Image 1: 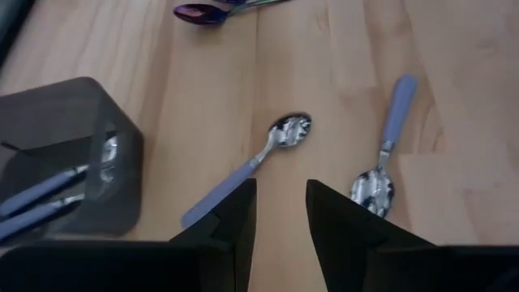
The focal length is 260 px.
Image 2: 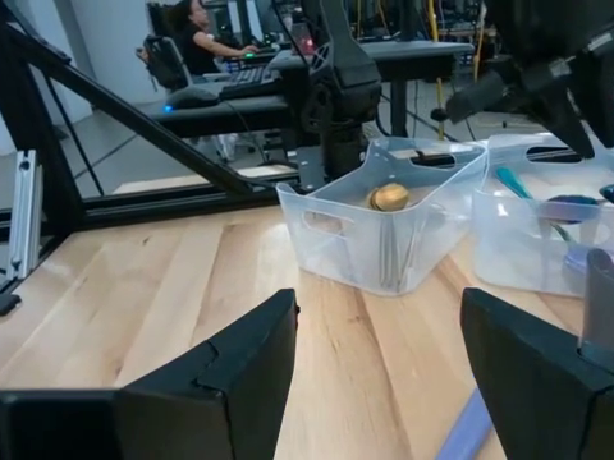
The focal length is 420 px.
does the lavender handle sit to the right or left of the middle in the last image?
right
